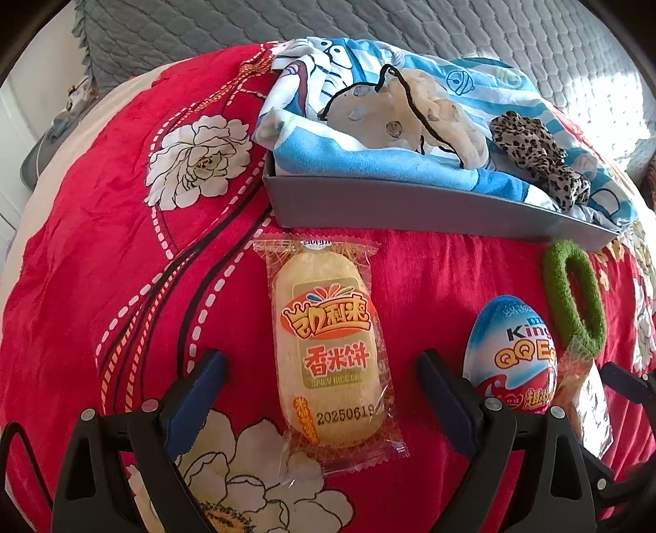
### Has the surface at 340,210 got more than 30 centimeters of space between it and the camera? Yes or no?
No.

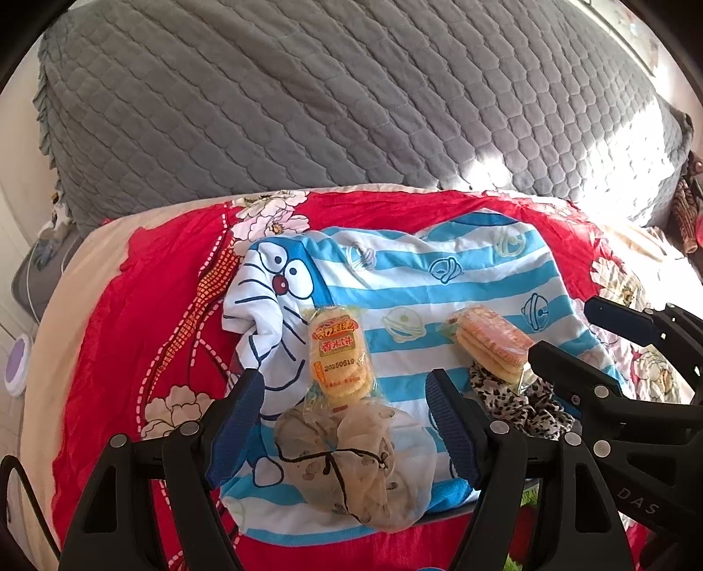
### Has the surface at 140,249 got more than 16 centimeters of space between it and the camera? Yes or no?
Yes.

